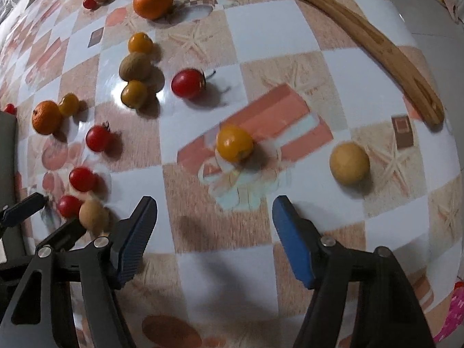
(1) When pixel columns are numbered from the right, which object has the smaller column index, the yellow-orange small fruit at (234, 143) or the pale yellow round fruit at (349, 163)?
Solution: the pale yellow round fruit
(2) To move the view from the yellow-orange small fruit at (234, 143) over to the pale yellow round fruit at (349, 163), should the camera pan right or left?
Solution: right
